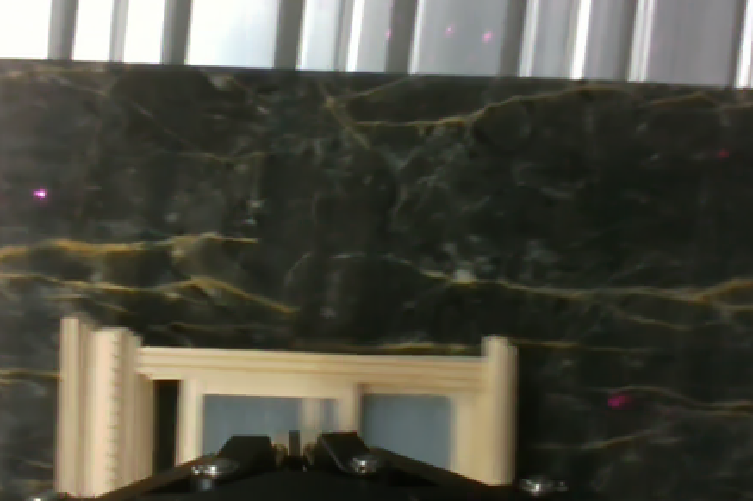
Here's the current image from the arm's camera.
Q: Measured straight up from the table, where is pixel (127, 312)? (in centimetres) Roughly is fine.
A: 0
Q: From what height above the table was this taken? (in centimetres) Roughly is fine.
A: 28
